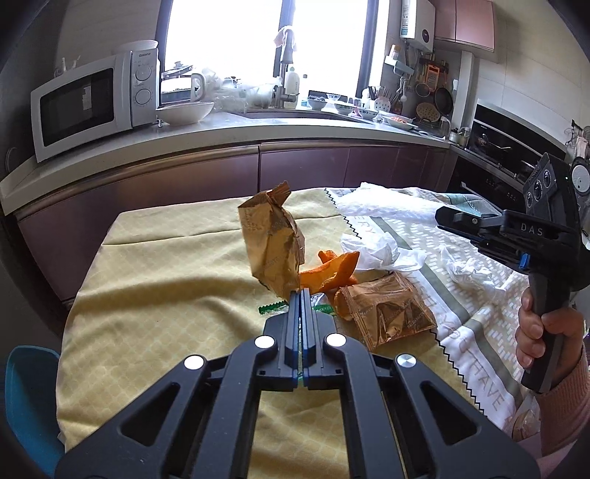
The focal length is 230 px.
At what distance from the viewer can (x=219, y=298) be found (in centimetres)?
19.8

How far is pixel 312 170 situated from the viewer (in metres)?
0.677

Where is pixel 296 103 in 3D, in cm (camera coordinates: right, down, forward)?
(-0.5, -70.0, 103.0)

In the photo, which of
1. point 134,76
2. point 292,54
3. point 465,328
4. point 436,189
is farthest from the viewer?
point 436,189

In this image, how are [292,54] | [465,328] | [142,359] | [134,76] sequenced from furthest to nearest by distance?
[292,54]
[134,76]
[465,328]
[142,359]

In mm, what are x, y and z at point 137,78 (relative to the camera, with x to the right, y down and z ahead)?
(-439, -440, 384)

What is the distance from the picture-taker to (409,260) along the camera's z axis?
257 mm

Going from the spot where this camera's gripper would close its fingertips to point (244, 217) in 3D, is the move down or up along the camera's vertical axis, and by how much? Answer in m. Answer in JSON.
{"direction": "up", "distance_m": 0.046}

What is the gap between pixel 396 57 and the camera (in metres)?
1.102

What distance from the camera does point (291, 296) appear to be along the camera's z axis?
11.2 centimetres

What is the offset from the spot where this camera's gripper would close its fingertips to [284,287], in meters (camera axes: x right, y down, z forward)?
(-0.007, -0.009, -0.010)

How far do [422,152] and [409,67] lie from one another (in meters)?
0.861

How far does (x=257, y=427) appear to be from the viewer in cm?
10.9

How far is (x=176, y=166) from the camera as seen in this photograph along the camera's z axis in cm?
44.2

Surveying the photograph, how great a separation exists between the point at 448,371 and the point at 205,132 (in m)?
0.581

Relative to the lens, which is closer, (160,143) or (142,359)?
(142,359)

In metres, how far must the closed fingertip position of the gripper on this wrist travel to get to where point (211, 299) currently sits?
0.104

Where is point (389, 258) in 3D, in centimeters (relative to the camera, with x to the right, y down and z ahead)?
(10.4, 2.2, 24.2)

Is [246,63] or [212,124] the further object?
[246,63]

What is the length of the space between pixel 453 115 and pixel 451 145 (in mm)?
580

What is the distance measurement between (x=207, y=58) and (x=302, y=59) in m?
0.580

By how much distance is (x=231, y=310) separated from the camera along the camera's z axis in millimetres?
187

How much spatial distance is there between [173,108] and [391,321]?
66.7cm

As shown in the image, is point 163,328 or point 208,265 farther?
point 208,265

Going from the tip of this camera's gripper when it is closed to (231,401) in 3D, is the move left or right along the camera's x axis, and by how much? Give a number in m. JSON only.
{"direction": "left", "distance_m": 0.017}

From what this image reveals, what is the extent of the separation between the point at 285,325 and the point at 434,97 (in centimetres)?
213.8

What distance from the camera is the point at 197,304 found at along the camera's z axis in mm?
189
